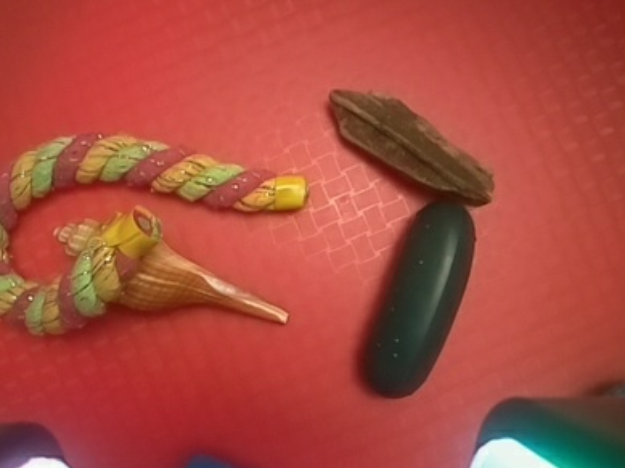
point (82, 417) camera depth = 7.7 in
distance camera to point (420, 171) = 7.6 in
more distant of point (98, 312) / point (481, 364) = point (481, 364)
